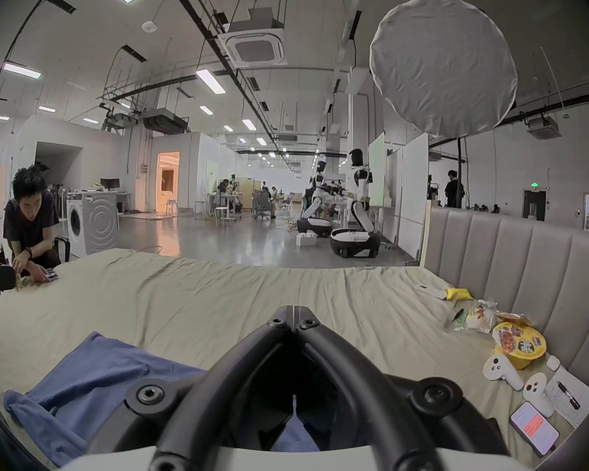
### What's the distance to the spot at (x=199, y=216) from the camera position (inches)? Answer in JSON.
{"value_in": 239.9}

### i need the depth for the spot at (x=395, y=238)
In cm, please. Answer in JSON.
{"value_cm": 338.4}

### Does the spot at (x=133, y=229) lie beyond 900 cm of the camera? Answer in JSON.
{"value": false}

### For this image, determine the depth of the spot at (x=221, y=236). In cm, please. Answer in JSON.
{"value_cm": 404.9}

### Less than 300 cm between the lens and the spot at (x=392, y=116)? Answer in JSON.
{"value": false}

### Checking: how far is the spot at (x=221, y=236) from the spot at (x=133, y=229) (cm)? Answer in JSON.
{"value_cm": 233.0}

